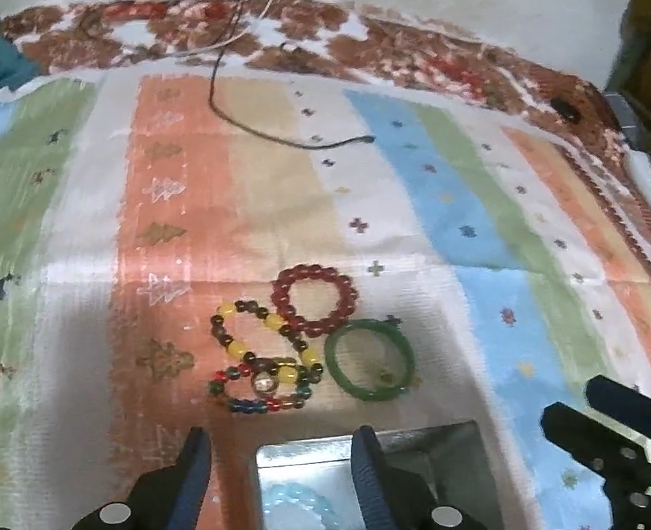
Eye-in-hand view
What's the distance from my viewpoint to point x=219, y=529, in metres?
0.198
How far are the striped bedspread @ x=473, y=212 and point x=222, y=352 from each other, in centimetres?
36.1
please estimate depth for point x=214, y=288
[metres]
0.321
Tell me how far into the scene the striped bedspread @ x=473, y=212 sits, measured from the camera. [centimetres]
49.4
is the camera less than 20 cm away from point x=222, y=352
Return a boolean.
false
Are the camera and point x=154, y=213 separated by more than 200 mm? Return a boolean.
true
